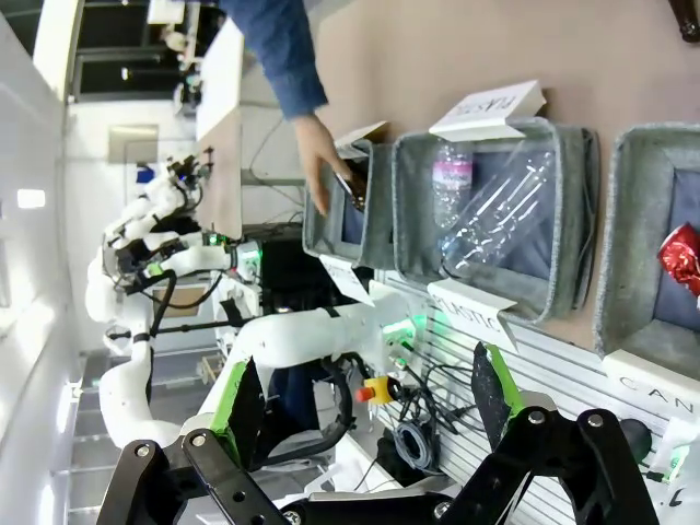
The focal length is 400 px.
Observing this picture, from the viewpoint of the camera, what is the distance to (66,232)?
4429 mm

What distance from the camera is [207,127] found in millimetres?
2114

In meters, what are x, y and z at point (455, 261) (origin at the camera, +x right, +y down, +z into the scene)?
(0.156, -0.012, 0.577)

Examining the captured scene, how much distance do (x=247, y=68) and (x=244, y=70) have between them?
0.078 ft

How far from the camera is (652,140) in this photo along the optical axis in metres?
0.282

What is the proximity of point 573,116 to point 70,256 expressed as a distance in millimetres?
5788

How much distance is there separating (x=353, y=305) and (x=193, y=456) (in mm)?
842

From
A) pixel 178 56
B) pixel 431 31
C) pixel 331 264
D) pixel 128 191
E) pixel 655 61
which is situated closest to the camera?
pixel 655 61

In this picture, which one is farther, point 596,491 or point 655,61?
point 655,61

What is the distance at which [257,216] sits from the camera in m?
2.606

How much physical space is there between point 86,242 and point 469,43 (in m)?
5.550

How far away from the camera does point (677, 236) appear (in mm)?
280

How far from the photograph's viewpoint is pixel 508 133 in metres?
0.414

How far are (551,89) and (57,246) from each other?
213.90 inches

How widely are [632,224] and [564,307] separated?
4.85 inches

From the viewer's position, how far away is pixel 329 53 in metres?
0.905

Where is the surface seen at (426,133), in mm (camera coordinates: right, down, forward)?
(103, -183, 512)

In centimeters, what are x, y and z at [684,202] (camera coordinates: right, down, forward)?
(33.9, -6.8, 29.9)

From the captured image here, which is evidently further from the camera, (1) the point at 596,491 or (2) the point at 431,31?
(2) the point at 431,31

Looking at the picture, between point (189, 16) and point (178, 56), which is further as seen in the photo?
point (178, 56)

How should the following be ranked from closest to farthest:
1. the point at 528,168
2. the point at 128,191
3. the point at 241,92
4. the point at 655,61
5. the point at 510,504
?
the point at 510,504 → the point at 655,61 → the point at 528,168 → the point at 241,92 → the point at 128,191

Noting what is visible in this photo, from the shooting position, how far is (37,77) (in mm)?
3049

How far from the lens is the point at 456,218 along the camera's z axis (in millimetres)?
564
